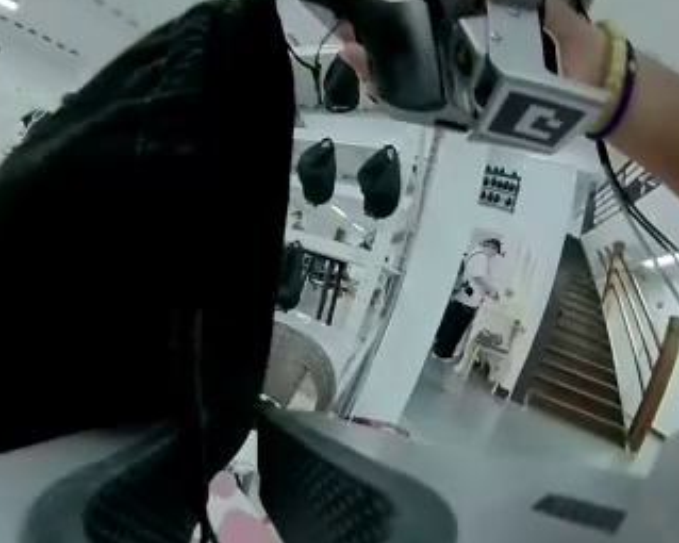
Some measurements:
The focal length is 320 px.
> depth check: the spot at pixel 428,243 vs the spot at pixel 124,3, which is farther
Between the spot at pixel 124,3 and the spot at pixel 428,243, the one that lies farther from the camera is the spot at pixel 124,3.
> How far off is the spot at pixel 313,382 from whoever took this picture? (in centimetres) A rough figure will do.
The camera sees the spot at pixel 313,382 at a depth of 110 centimeters.
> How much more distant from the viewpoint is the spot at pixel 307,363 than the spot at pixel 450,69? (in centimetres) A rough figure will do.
Depth-wise, the spot at pixel 307,363 exceeds the spot at pixel 450,69 by 95 centimeters.
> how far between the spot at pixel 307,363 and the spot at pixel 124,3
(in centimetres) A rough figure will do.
The direct distance between the spot at pixel 307,363 and the spot at pixel 124,3 works out to 372 centimeters.
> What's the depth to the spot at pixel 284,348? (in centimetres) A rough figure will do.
Judging by eye, the spot at pixel 284,348 is 116 centimeters from the camera.
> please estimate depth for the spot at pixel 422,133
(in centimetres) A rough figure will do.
Relative to the camera, the spot at pixel 422,133 sits at a depth of 127 centimeters.
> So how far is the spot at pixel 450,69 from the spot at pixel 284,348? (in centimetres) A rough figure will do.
The real-world distance between the spot at pixel 450,69 and the spot at pixel 284,348 is approximately 110 centimeters.
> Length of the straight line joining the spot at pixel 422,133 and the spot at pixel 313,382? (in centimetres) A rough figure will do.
Going straight from the spot at pixel 422,133 to the spot at pixel 313,382 covers 103 centimeters.
